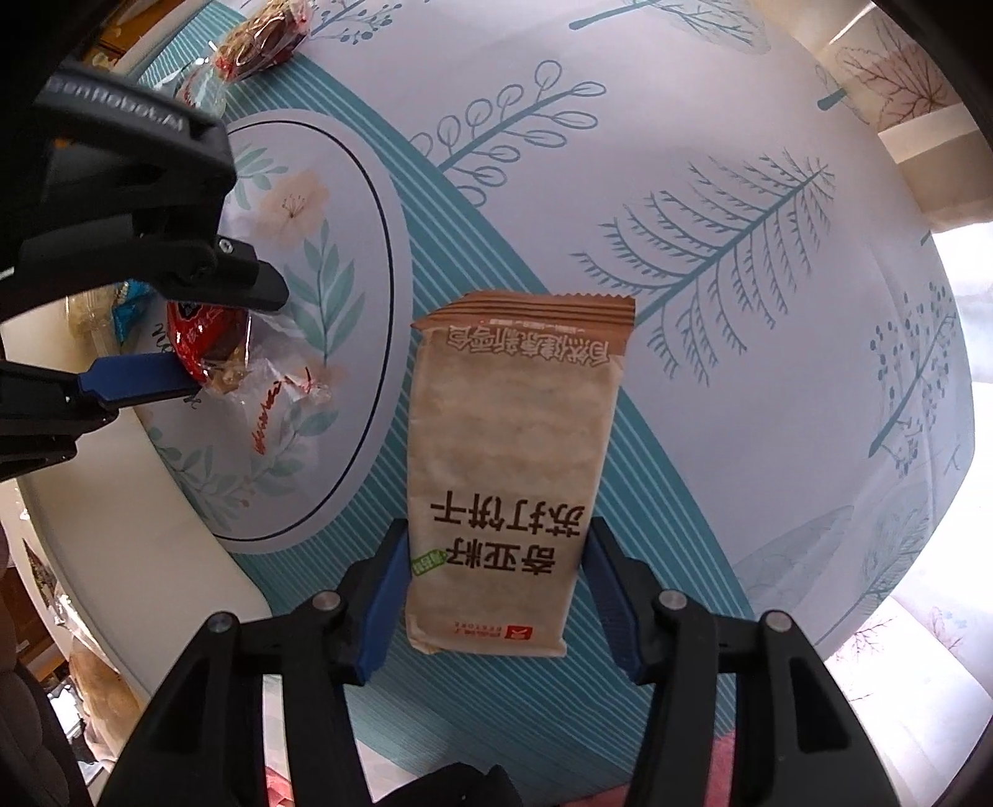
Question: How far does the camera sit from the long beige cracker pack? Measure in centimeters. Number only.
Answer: 10.4

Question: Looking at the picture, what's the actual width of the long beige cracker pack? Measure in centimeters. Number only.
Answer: 5.6

